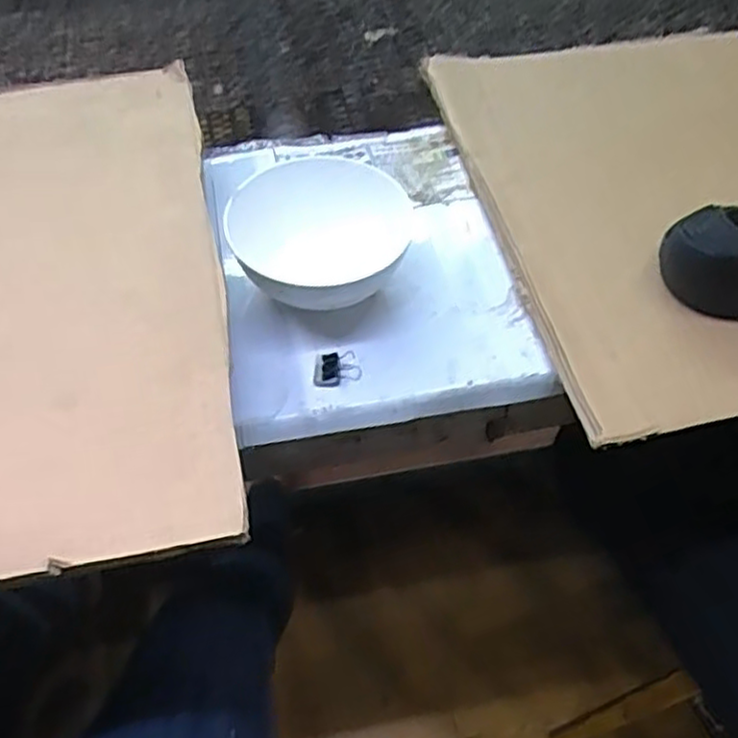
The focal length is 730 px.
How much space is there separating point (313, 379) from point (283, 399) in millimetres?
23

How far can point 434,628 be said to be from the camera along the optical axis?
3.871 ft

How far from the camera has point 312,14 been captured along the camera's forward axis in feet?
2.602

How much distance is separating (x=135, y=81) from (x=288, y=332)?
23.7cm

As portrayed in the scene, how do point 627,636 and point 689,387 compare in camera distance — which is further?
point 627,636

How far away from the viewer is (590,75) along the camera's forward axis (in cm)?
63.0

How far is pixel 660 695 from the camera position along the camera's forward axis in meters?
0.795

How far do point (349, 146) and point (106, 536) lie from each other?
38.5cm

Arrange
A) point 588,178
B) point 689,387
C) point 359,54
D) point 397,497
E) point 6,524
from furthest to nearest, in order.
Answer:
point 397,497
point 359,54
point 588,178
point 689,387
point 6,524

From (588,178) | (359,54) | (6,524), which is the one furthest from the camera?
(359,54)

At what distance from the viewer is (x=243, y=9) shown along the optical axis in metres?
0.819

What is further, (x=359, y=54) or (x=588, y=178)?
(x=359, y=54)

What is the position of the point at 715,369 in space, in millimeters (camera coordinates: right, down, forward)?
(214, 0, 463)

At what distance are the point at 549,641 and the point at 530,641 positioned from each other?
0.028 m

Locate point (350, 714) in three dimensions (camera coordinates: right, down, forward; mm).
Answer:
(-29, 525, 1115)

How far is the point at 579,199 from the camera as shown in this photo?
1.820 ft

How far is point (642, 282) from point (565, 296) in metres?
0.057

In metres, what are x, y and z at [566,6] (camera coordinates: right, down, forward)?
(0.219, -0.404, 0.827)

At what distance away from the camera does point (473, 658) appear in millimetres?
1153

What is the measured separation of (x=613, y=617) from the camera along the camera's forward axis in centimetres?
114.9

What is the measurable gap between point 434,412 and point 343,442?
63 millimetres

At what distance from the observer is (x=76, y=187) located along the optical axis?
1.642 feet
